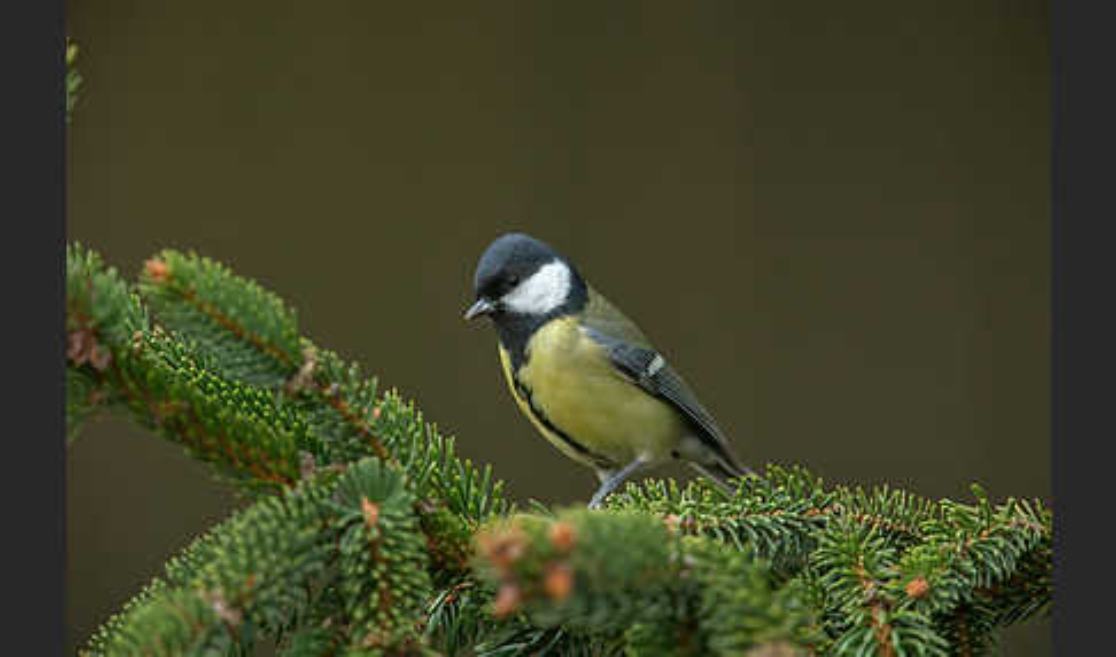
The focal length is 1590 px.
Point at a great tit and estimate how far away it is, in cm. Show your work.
Pixel: (591, 370)
Edges: (481, 258), (726, 490)
Size in the image = sqrt((726 - 481)^2 + (490 - 258)^2) = 337 px
Physical size: about 10.2 cm
Distance = focal length * physical size / size in the image = 1590 * 10.2 / 337 = 48.1 cm
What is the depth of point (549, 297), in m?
0.486
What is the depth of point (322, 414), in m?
0.330
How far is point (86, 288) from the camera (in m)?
0.309
